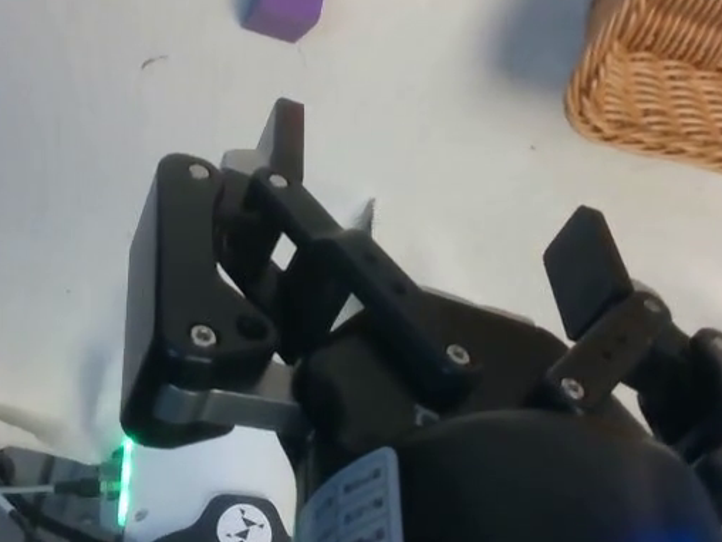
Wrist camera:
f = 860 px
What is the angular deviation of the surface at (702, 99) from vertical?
roughly 23°
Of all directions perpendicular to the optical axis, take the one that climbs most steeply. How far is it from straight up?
roughly 45°
